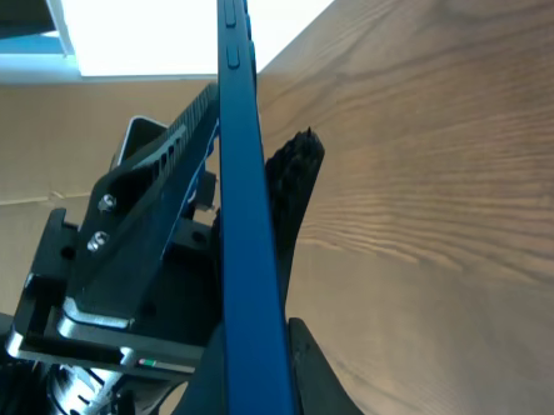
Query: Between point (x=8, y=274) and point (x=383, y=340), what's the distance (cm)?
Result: About 66.4 cm
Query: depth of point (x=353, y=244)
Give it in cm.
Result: About 58.4 cm
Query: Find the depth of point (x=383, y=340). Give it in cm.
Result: About 54.6 cm
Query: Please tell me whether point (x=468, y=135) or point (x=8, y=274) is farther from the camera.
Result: Point (x=8, y=274)
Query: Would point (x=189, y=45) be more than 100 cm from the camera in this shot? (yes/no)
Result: No
